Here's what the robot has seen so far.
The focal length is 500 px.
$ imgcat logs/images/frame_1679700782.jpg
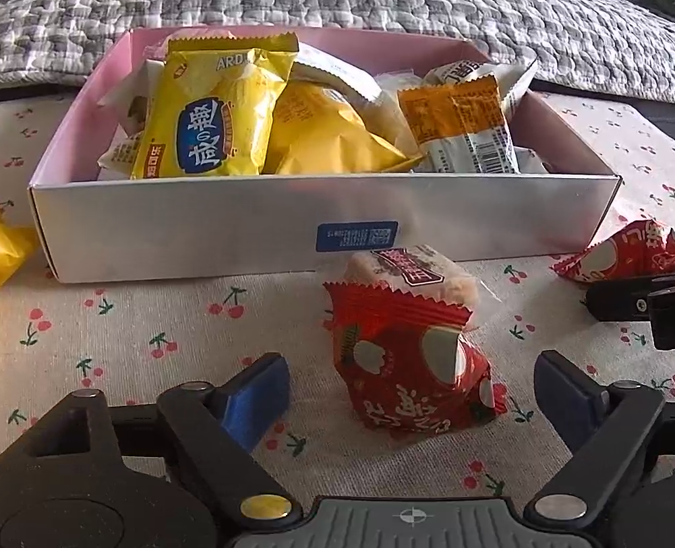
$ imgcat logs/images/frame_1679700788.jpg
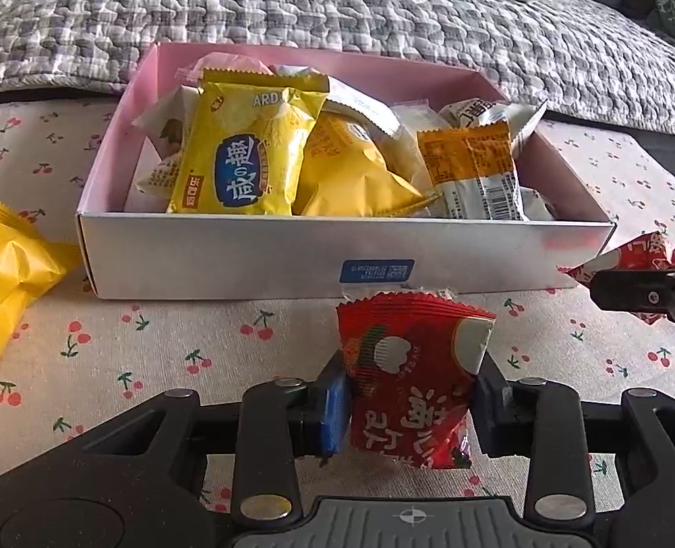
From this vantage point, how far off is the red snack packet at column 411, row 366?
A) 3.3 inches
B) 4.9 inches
B)
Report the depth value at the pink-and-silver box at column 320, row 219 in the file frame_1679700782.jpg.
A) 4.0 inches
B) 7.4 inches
B)
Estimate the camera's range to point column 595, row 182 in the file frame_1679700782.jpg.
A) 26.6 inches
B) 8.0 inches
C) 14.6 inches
B)
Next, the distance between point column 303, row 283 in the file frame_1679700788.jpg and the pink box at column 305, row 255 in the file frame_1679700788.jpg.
0.6 inches
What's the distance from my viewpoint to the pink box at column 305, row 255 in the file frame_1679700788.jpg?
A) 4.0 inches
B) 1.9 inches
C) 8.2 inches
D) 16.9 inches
C)
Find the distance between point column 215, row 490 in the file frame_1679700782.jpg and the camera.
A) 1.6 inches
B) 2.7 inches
B)
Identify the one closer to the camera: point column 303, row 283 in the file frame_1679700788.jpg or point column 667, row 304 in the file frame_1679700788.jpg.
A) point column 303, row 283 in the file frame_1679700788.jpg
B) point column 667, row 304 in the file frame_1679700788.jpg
B)
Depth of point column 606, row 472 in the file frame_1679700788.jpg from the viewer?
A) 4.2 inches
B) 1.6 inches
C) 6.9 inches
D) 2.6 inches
C)
